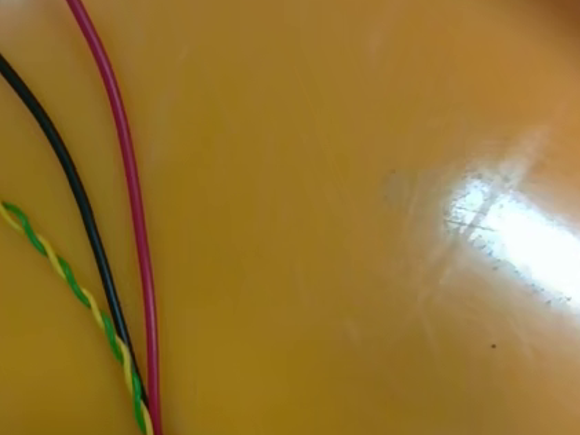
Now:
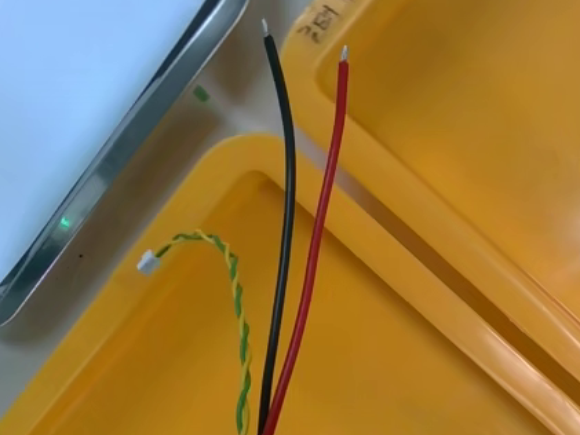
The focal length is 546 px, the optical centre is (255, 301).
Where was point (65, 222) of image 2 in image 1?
out of view
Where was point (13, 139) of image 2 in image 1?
out of view
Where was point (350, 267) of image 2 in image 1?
out of view
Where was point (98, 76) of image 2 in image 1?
out of view
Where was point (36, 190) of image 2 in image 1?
out of view
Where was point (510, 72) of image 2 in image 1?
out of view
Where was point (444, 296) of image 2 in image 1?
out of view
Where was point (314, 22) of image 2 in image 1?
out of view
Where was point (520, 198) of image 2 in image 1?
out of view
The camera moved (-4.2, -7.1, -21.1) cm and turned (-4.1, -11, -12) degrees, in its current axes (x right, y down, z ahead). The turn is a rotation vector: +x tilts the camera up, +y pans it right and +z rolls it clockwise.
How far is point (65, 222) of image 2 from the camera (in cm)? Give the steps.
In image 1: out of view, so can't triangulate
Estimated depth ≈ 27.1 cm
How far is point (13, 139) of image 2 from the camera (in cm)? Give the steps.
In image 1: out of view, so can't triangulate
Estimated depth ≈ 29.2 cm
